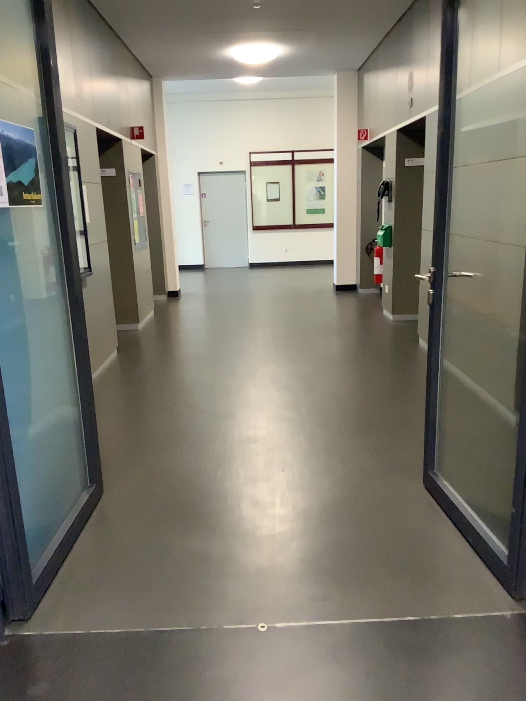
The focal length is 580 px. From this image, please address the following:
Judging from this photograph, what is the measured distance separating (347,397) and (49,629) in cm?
267

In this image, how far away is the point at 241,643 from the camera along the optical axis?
75.0 inches

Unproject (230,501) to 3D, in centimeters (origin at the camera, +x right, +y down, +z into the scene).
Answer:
(-16, 74, 282)

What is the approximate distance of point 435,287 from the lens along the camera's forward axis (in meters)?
2.64

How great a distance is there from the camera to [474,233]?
405 cm

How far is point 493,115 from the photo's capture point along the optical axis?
3.67 metres

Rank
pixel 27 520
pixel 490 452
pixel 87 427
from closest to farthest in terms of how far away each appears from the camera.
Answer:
pixel 27 520 → pixel 87 427 → pixel 490 452

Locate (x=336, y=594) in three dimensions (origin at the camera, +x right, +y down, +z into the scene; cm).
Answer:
(27, 90, 213)

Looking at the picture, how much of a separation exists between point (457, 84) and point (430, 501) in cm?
267

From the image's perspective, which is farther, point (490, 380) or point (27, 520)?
point (490, 380)

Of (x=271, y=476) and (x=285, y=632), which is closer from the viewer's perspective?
(x=285, y=632)

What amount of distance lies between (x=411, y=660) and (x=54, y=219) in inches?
85.0

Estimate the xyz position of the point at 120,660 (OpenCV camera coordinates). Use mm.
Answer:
(-456, 990, 1854)

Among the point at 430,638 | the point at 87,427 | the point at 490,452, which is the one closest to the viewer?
the point at 430,638

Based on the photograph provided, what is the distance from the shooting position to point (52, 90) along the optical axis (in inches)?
94.8

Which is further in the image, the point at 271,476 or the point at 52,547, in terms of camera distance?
the point at 271,476

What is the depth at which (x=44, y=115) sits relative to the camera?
2.40m

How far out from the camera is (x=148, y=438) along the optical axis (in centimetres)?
361

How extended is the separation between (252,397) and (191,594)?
87.0 inches

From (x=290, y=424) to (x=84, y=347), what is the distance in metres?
1.50

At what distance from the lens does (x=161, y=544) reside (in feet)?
8.11

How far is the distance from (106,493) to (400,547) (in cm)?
146

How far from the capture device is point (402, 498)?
2.79 m
